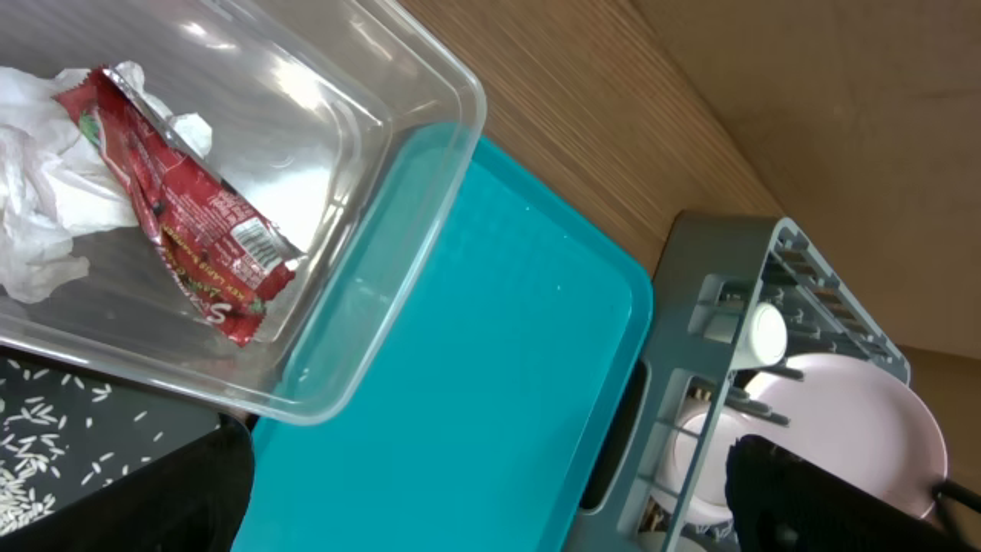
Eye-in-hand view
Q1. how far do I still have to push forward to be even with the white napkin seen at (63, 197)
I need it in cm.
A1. Something like 13.7 cm.

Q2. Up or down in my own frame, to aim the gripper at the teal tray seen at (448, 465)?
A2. In the gripper frame, the vertical direction toward the teal tray seen at (448, 465) is down.

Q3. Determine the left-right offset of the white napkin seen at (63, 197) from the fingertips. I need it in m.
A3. For the white napkin seen at (63, 197): 0.187 m to the left.

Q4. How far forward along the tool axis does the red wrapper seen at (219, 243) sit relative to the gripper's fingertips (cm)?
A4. Roughly 17.1 cm ahead of the tips.

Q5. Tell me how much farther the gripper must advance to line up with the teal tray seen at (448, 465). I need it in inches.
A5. 8.4 in from the fingertips.

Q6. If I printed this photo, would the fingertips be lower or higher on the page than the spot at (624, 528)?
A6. In the photo, the fingertips appear higher than the spot at (624, 528).

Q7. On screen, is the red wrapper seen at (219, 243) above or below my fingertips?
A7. The red wrapper seen at (219, 243) appears above the fingertips in the 2D image.

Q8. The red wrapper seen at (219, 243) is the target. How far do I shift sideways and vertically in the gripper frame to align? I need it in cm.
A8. To center the red wrapper seen at (219, 243) on the tool axis, the gripper moves 14.3 cm to the left and 2.6 cm down.

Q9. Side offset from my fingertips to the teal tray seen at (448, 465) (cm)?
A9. For the teal tray seen at (448, 465): 3.4 cm to the left.

